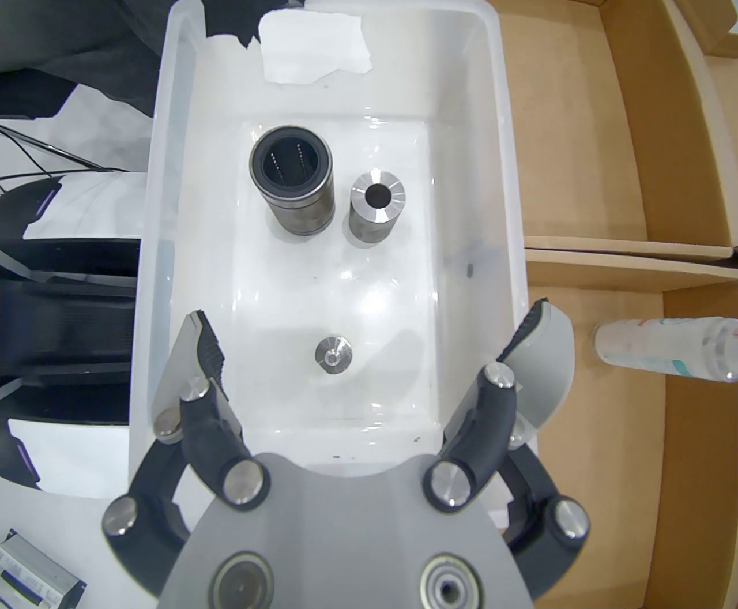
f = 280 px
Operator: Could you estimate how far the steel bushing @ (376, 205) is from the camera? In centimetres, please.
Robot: 19.5 cm
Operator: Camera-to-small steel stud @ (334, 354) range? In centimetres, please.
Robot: 17.9 cm
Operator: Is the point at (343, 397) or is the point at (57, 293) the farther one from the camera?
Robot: The point at (57, 293)
